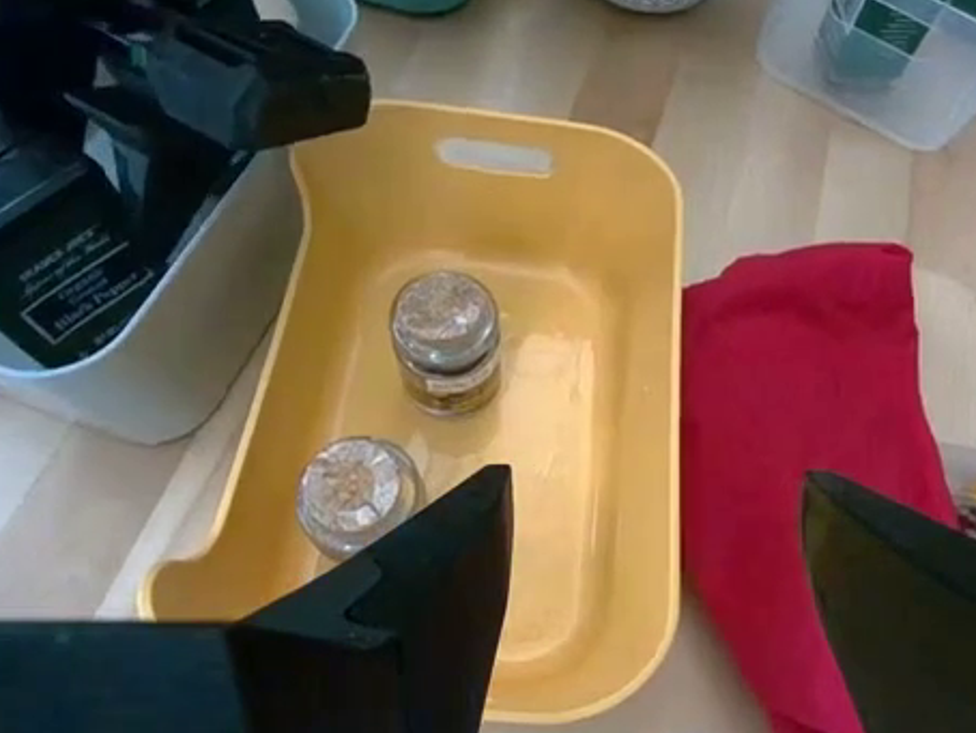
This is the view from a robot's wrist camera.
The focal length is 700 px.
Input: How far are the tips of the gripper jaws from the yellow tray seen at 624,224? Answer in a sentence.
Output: From the end effector fingertips to the yellow tray seen at 624,224 it is 194 mm.
